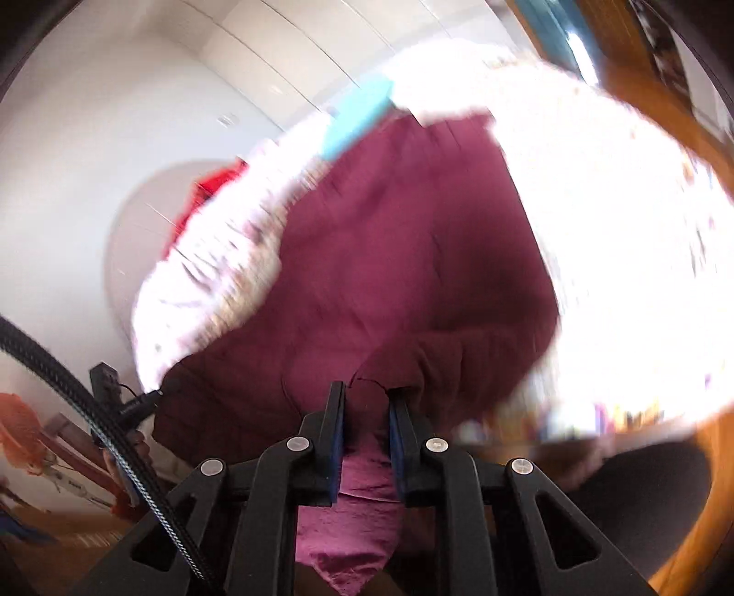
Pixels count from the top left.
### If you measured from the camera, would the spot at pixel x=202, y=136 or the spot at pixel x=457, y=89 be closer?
spot at pixel x=457, y=89

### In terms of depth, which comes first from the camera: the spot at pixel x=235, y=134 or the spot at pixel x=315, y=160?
spot at pixel x=315, y=160

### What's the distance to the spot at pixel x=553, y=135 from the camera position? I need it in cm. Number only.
28.2

